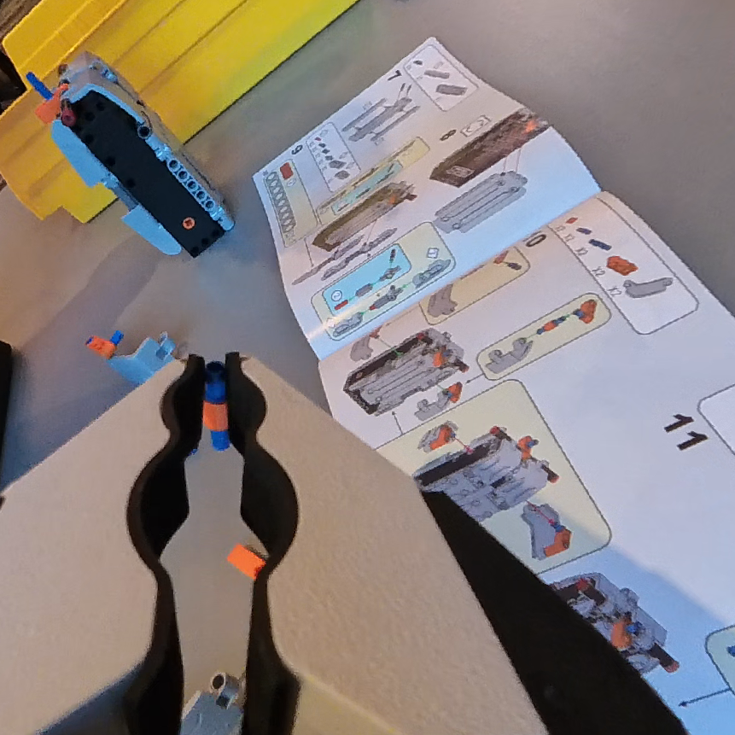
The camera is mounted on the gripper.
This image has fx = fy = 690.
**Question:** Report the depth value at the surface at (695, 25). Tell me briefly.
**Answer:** 32 cm from the camera.

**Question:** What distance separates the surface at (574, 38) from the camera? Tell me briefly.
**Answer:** Roughly 35 cm.

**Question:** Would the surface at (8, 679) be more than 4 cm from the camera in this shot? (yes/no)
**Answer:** Yes.

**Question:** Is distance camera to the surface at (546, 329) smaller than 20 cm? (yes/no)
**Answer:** No.

